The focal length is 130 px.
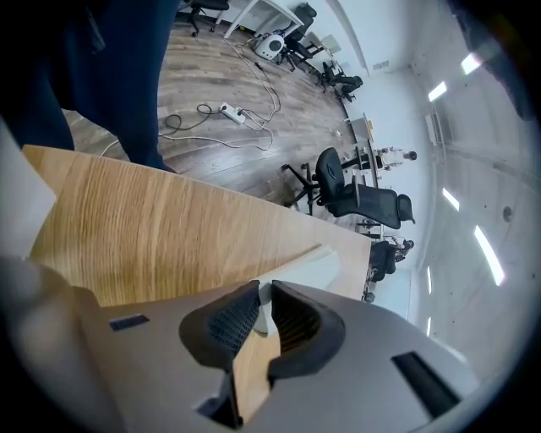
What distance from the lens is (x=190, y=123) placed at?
27.08 inches

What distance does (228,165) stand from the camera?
0.888 meters

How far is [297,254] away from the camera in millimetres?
181

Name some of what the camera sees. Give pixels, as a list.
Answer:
- white glasses case (314,267)

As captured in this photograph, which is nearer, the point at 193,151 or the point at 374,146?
the point at 193,151

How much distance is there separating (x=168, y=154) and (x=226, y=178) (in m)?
0.417

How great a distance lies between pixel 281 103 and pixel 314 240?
6.143 ft

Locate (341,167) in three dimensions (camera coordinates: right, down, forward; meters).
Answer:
(0.795, -0.544, 1.205)

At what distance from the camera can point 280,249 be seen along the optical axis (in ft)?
0.521

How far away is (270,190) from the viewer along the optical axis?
1144 millimetres

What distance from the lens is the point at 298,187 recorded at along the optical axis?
4.702 ft

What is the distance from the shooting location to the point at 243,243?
0.126 meters

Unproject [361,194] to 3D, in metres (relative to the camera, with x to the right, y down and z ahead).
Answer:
(0.910, -0.219, 1.069)

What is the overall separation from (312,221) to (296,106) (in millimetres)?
2128

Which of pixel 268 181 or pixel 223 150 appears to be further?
pixel 268 181

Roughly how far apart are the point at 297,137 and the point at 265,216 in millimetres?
1735

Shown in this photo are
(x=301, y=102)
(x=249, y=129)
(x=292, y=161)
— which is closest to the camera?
(x=249, y=129)

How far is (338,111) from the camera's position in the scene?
301.3cm
